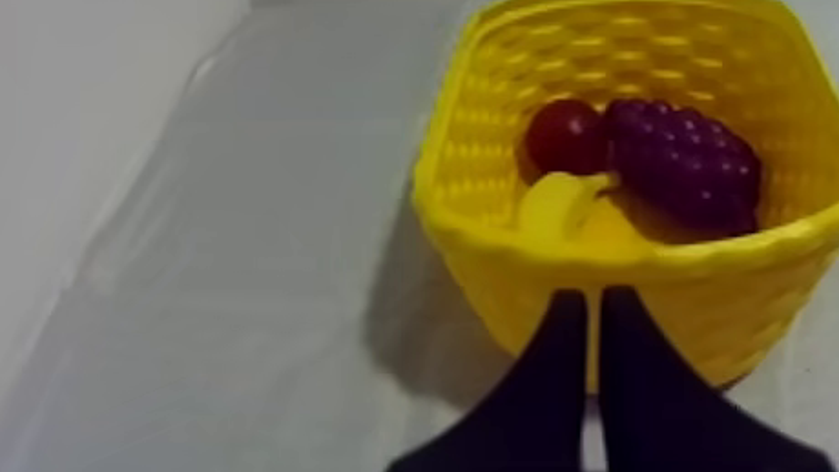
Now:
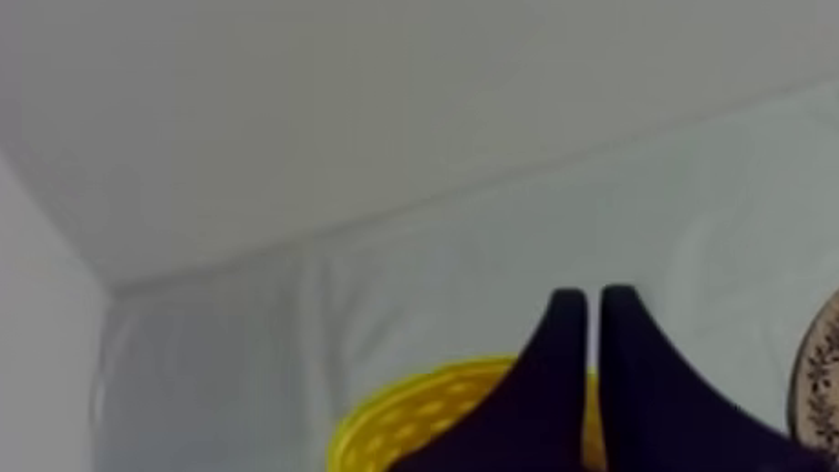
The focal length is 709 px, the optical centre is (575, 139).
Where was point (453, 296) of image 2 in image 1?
hidden
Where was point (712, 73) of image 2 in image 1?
out of view
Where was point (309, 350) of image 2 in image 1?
[440, 61]
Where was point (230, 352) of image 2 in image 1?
[355, 58]
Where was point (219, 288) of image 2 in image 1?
[364, 18]
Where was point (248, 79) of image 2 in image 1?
out of view
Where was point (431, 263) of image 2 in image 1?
hidden
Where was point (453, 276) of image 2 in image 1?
hidden
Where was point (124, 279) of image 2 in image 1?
out of view
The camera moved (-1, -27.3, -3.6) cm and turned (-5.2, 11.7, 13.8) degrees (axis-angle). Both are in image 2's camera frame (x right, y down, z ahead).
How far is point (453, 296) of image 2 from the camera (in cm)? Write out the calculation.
Match in image 1: hidden, so can't triangulate
Estimated depth ≈ 62.5 cm
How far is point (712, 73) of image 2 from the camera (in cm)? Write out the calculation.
Match in image 1: out of view, so can't triangulate
Estimated depth ≈ 70.2 cm
